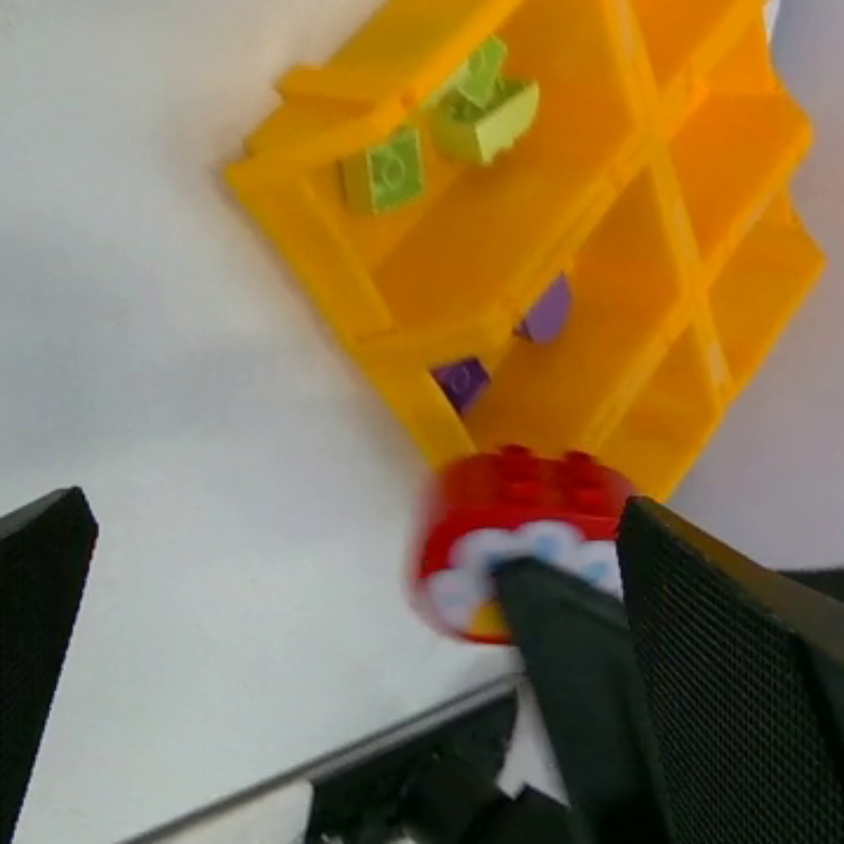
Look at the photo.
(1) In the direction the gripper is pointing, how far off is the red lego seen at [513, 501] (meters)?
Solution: 0.035
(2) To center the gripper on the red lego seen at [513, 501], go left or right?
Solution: right
